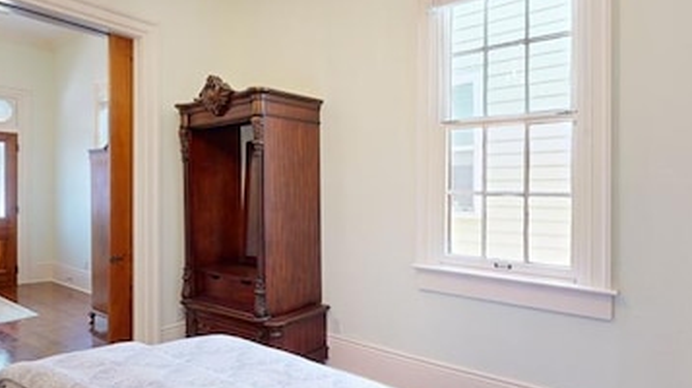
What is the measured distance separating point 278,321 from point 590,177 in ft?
6.33

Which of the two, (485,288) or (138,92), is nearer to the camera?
(485,288)

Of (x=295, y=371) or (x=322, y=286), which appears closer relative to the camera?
(x=295, y=371)

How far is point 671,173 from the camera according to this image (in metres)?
2.10

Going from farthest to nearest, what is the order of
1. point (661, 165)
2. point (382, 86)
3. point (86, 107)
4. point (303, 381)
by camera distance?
1. point (86, 107)
2. point (382, 86)
3. point (661, 165)
4. point (303, 381)

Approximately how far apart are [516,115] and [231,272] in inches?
80.9

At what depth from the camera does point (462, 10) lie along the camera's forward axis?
2853 millimetres

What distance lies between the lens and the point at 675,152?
209 cm

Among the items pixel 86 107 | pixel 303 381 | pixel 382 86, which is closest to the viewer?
pixel 303 381

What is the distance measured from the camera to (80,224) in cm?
669

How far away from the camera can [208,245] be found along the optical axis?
12.0ft

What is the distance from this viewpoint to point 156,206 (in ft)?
11.5

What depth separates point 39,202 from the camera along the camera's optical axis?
709 cm

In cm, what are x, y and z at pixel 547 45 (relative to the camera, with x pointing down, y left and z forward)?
(-73, -101, 252)

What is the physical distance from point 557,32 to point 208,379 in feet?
7.31

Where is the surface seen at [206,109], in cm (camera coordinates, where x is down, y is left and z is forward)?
(-55, 92, 341)

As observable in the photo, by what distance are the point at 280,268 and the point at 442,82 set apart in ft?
4.89

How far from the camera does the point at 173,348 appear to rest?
1.72m

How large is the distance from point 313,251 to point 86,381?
2056 mm

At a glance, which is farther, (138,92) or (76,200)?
(76,200)

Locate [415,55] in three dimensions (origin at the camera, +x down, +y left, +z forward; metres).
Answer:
(-0.80, -0.41, 2.96)

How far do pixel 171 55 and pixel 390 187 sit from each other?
73.4 inches

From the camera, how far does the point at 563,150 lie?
8.02ft
